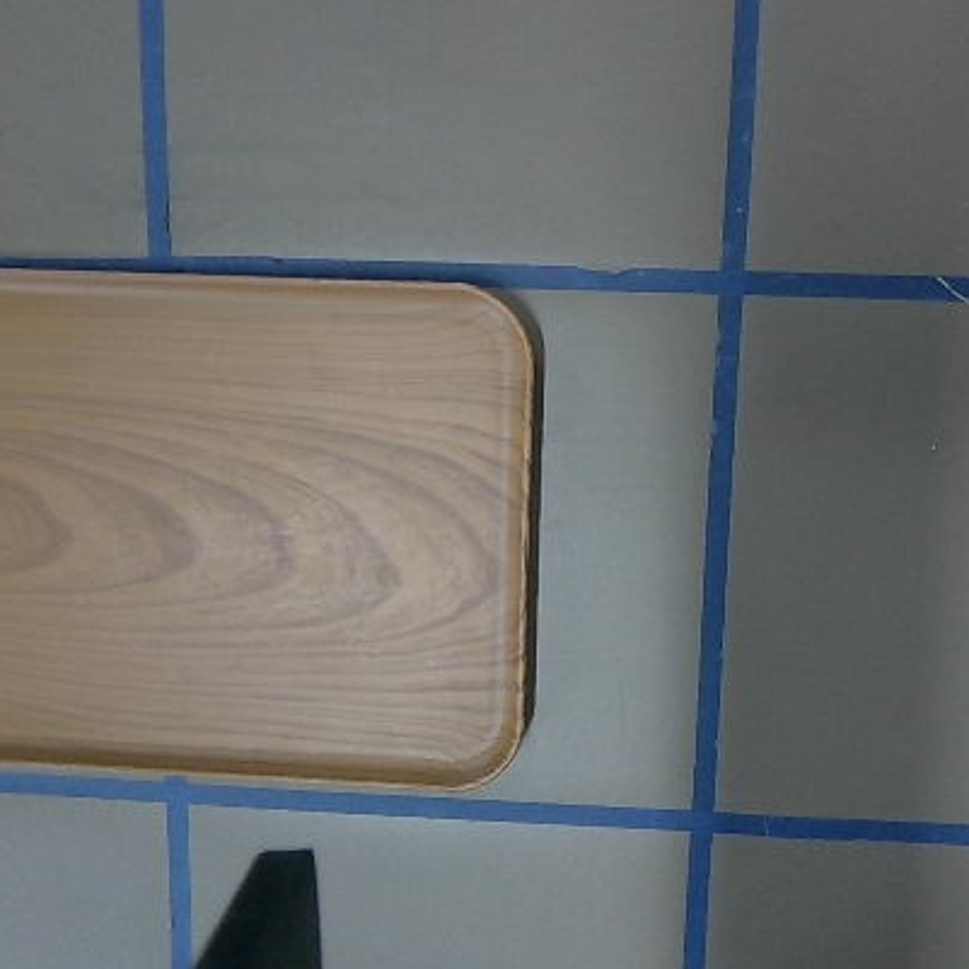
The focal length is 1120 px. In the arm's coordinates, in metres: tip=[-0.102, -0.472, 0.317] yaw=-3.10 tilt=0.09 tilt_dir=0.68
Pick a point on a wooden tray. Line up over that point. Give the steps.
Wooden tray: at (180, 523)
Spot straight below the gripper: (648, 487)
Gap right in the picture ≈ -0.206 m
Gap up in the picture ≈ -0.016 m
Picture right, in the arm's axes = (cos(yaw), sin(yaw)) = (cos(-3.10), sin(-3.10)) = (-0.999, -0.042)
Picture up, in the arm's axes = (-sin(yaw), cos(yaw)) = (0.042, -0.999)
Move = gap right × picture right + gap up × picture up = -0.206 × (-0.999, -0.042) + (-0.016) × (0.042, -0.999) = (0.205, 0.025) m
Goal = tip + move = (-0.102, -0.472) + (0.205, 0.025) = (0.103, -0.447) m
Length of the move = √(0.205² + 0.025²) = 0.207 m
Lined up before the move (within 0.02 m)? 0.207 ≥ 0.02, so no
